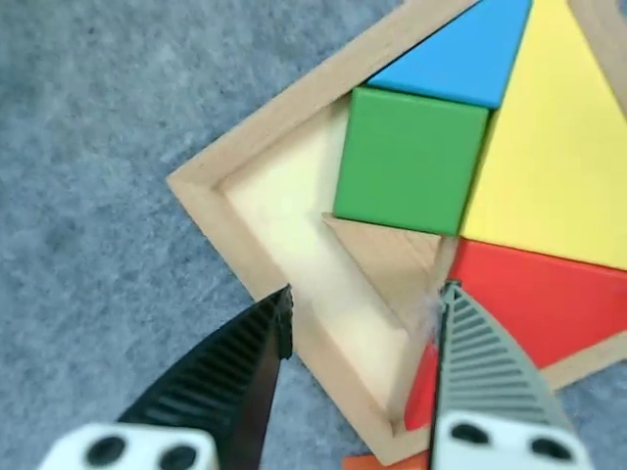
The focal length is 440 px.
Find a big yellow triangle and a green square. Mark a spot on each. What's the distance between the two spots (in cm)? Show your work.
Big yellow triangle: pixel (550, 195), depth ≈ 11.9 cm
Green square: pixel (412, 147), depth ≈ 11.8 cm
Offset across the image ≈ 3.9 cm
Depth offset = 11.9 − 11.8 = 0.1 cm
Distance = √(offset across the image² + depth offset²) = √(3.9² + 0.1²) = 3.9 cm
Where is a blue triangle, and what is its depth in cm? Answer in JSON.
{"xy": [462, 64], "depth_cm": 11.1}
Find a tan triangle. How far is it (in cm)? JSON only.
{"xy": [406, 263], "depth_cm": 12.9}
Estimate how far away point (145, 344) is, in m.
0.154
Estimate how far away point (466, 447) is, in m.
0.071
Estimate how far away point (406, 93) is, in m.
0.116
